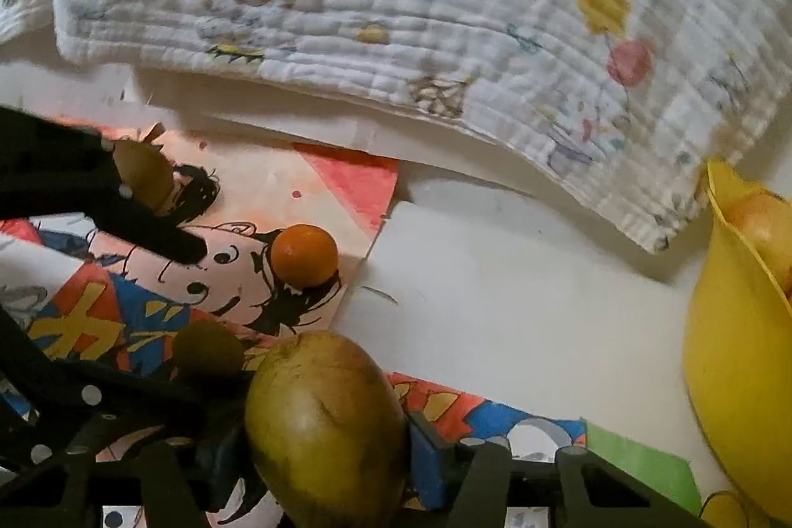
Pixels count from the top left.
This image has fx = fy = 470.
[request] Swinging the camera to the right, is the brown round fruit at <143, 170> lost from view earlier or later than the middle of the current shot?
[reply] Earlier.
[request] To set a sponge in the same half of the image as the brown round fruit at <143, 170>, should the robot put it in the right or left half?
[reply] Left.
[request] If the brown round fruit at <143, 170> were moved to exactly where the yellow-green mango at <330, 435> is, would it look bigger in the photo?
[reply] Yes.
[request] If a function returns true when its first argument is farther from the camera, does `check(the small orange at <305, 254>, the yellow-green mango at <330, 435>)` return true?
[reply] Yes.
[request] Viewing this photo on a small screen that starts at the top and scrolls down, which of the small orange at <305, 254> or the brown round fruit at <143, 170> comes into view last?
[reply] The small orange.
